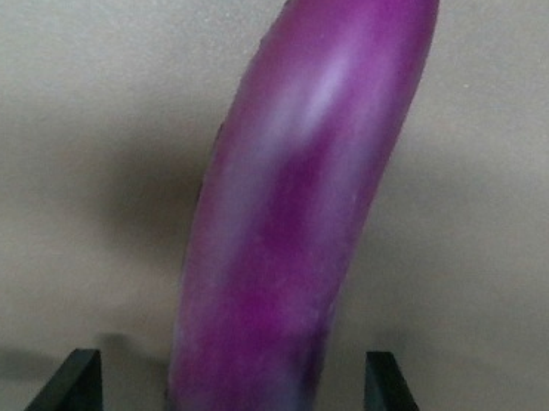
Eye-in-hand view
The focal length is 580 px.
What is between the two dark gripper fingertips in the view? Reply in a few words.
The lower part of a purple eggplant

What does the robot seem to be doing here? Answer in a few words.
Reaching to pick something up

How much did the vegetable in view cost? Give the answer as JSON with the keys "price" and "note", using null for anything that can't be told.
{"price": null, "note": "The photo doesn't show what it cost."}

Which one is less deep in the scene, the spot at [48, 331] or the purple eggplant located at [311, 195]?
Looks like the purple eggplant located at [311, 195].

